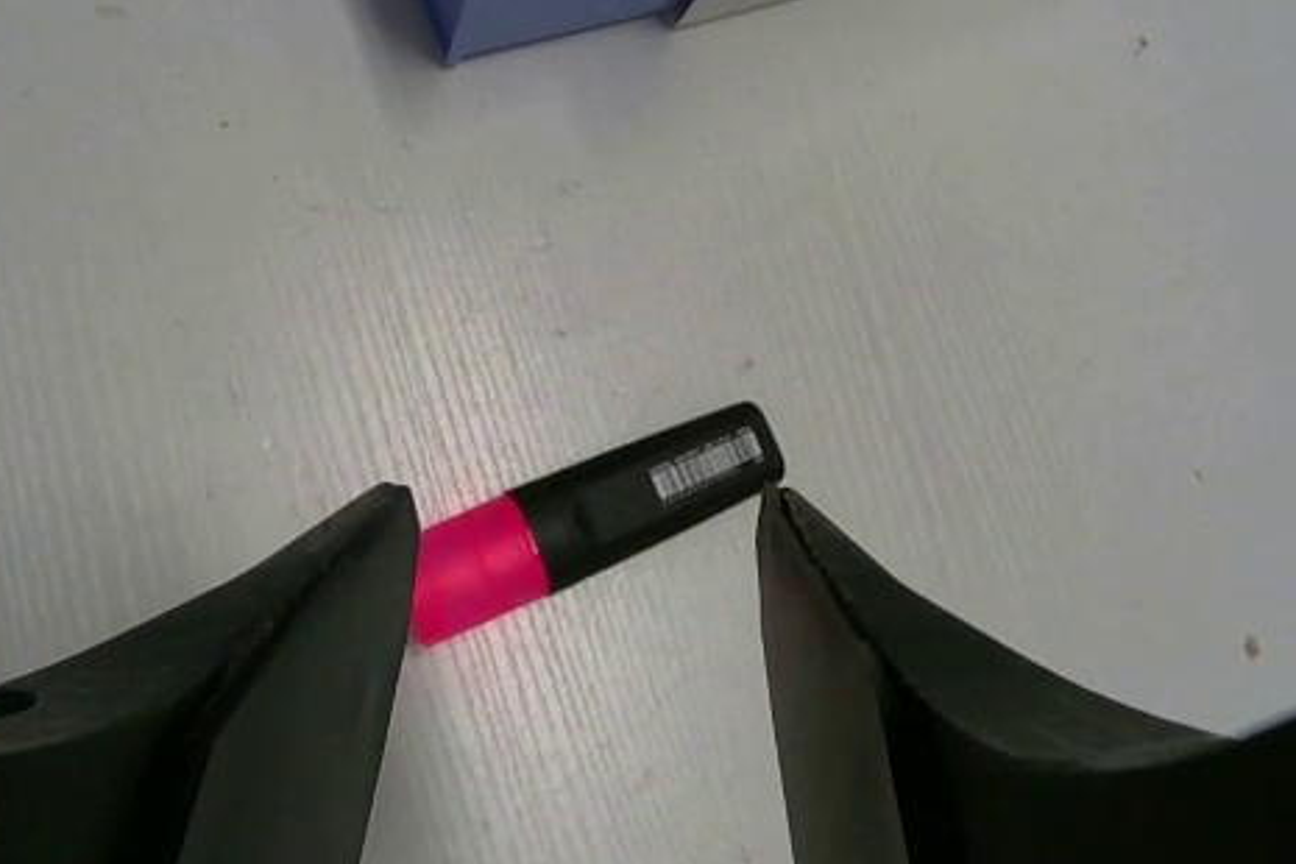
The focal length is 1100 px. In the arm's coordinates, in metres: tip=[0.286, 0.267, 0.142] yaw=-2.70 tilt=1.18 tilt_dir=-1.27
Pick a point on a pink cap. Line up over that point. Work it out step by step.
Pink cap: pixel (483, 569)
Where the gripper would land: (446, 588)
Error right in the image ≈ 0.008 m
Error up in the image ≈ 0.005 m
Image right, in the arm's axes = (cos(yaw), sin(yaw)) = (cos(-2.70), sin(-2.70)) = (-0.904, -0.427)
Image up, in the arm's axes = (-sin(yaw), cos(yaw)) = (0.427, -0.904)
Move = error right × image right + error up × image up = 0.008 × (-0.904, -0.427) + 0.005 × (0.427, -0.904) = (-0.005, -0.008) m
Goal = tip + move = (0.286, 0.267) + (-0.005, -0.008) = (0.281, 0.259) m
Length of the move = √((-0.005)² + (-0.008)²) = 0.009 m
Already lined up (within 0.02 m)? 0.009 < 0.02, so yes
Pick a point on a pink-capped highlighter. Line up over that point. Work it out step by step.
Pink-capped highlighter: pixel (564, 528)
Where the gripper would land: (446, 588)
Error right in the image ≈ 0.027 m
Error up in the image ≈ 0.016 m
Image right, in the arm's axes = (cos(yaw), sin(yaw)) = (cos(-2.70), sin(-2.70)) = (-0.904, -0.427)
Image up, in the arm's axes = (-sin(yaw), cos(yaw)) = (0.427, -0.904)
Move = error right × image right + error up × image up = 0.027 × (-0.904, -0.427) + 0.016 × (0.427, -0.904) = (-0.018, -0.026) m
Goal = tip + move = (0.286, 0.267) + (-0.018, -0.026) = (0.268, 0.241) m
Length of the move = √((-0.018)² + (-0.026)²) = 0.032 m
Already lined up (within 0.02 m)? 0.032 ≥ 0.02, so no
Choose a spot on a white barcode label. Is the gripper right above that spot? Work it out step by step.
White barcode label: pixel (726, 458)
Where the gripper would land: (446, 588)
Error right in the image ≈ 0.070 m
Error up in the image ≈ 0.036 m
Image right, in the arm's axes = (cos(yaw), sin(yaw)) = (cos(-2.70), sin(-2.70)) = (-0.904, -0.427)
Image up, in the arm's axes = (-sin(yaw), cos(yaw)) = (0.427, -0.904)
Move = error right × image right + error up × image up = 0.070 × (-0.904, -0.427) + 0.036 × (0.427, -0.904) = (-0.048, -0.062) m
Goal = tip + move = (0.286, 0.267) + (-0.048, -0.062) = (0.238, 0.205) m
Length of the move = √((-0.048)² + (-0.062)²) = 0.078 m
Lined up (within 0.02 m)? 0.078 ≥ 0.02, so no
